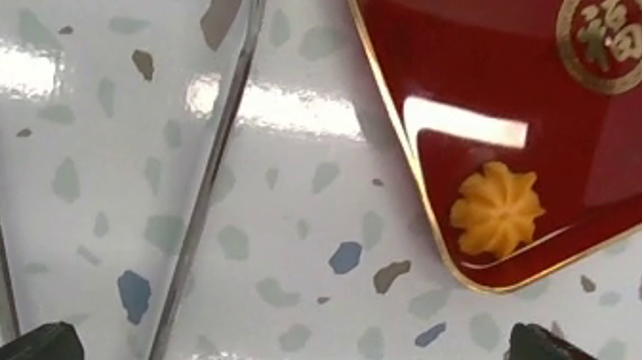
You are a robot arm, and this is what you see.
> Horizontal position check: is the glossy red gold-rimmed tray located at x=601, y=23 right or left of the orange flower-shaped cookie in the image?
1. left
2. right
2. right
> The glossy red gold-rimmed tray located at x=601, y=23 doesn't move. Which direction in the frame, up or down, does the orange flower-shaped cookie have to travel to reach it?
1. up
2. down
1. up
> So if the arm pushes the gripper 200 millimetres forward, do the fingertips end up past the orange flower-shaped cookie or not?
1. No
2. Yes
2. Yes
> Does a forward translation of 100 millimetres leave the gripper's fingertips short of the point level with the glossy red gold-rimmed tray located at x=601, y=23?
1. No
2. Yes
2. Yes
